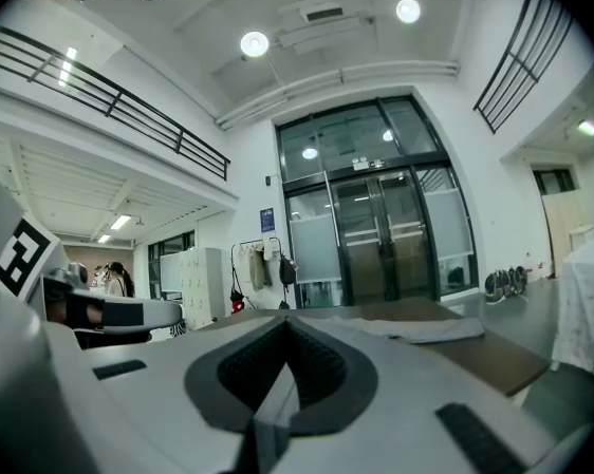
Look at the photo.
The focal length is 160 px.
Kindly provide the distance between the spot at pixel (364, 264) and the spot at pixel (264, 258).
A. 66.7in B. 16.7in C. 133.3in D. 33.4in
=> A.
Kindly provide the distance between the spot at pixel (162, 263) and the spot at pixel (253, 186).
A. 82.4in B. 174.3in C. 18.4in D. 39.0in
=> B.
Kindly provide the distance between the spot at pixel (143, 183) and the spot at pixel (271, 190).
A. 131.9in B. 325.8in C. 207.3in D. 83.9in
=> D.
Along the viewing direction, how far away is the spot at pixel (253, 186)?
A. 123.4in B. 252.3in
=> A.
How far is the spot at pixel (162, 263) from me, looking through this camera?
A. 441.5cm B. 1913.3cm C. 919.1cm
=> A.
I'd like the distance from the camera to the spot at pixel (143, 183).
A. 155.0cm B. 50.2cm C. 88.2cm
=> A.
